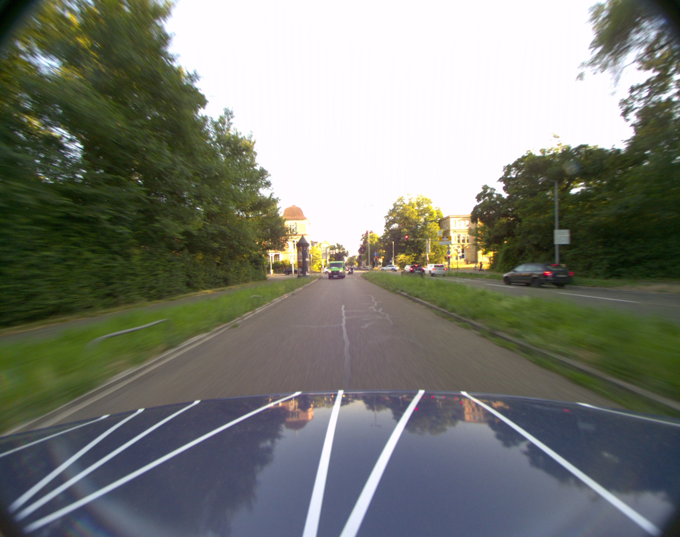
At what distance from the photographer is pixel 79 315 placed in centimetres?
757

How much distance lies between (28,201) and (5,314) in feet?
9.24

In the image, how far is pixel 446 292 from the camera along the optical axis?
34.5 ft

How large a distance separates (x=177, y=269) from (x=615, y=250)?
90.6 feet

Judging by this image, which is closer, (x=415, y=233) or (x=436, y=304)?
(x=436, y=304)

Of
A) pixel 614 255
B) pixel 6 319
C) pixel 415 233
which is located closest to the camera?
pixel 6 319

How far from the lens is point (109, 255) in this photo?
8645mm

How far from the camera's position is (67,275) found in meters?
7.42

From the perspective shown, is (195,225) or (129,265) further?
(195,225)

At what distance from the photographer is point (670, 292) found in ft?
35.1

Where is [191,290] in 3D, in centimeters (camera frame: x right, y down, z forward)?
(-881, 110, 1401)

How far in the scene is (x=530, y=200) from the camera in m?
22.0

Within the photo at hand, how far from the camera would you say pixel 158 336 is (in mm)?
4728

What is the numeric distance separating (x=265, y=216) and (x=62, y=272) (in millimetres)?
20612

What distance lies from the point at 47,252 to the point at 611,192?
30.5 meters

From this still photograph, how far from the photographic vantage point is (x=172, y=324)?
5.45 m

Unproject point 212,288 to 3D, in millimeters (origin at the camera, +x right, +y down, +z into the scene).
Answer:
(-8716, 1140, 16187)

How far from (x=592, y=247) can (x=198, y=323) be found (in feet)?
82.9

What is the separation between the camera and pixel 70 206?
24.0 ft

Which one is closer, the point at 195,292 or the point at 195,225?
the point at 195,225

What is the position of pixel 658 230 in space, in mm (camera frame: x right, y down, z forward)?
(19066, -2451, 14342)

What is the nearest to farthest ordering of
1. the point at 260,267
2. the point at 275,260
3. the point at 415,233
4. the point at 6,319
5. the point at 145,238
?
the point at 6,319 → the point at 145,238 → the point at 260,267 → the point at 275,260 → the point at 415,233

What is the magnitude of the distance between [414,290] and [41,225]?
43.8ft
